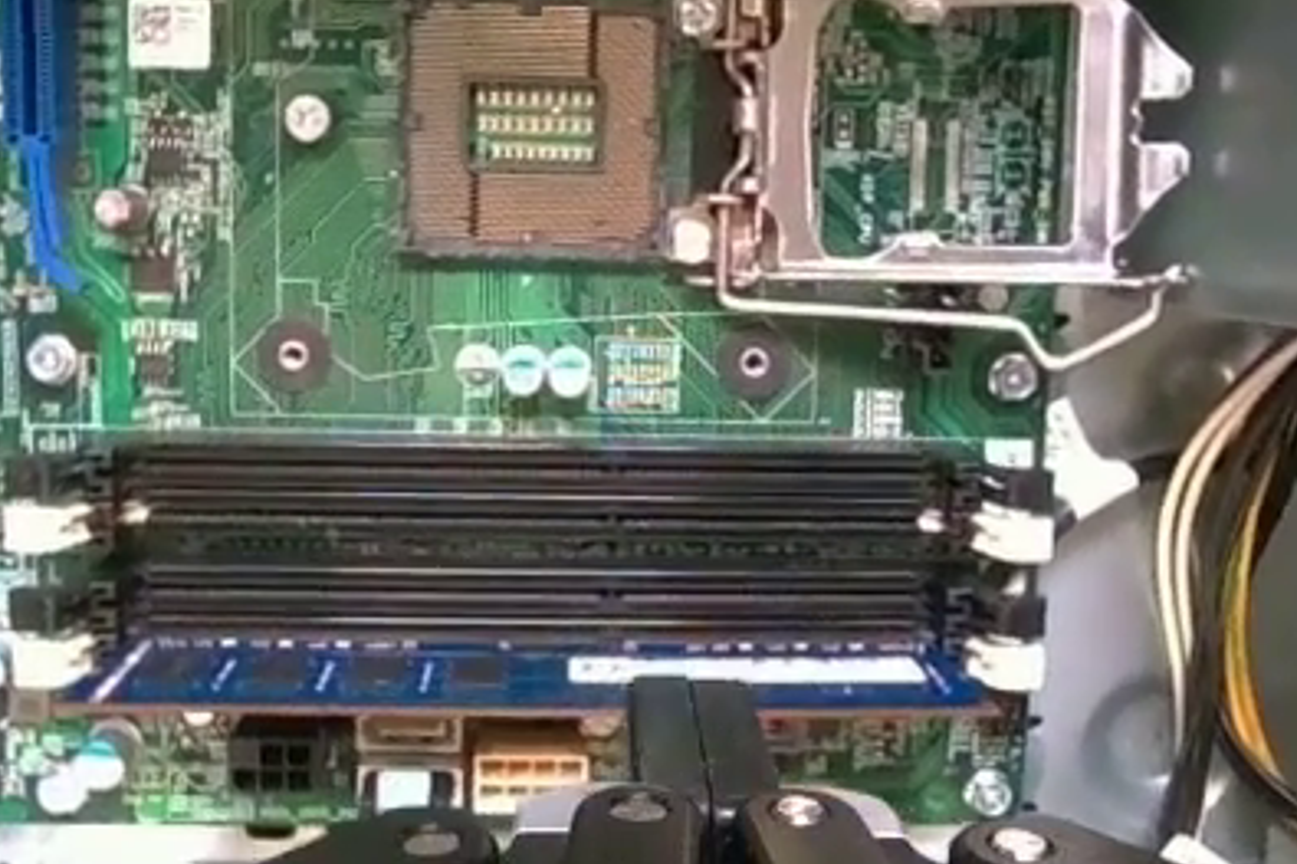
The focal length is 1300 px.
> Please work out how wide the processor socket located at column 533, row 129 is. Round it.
Approx. 4 centimetres.
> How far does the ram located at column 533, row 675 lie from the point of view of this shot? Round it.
Approx. 20 centimetres.
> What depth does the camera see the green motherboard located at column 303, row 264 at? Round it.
Approx. 21 centimetres.
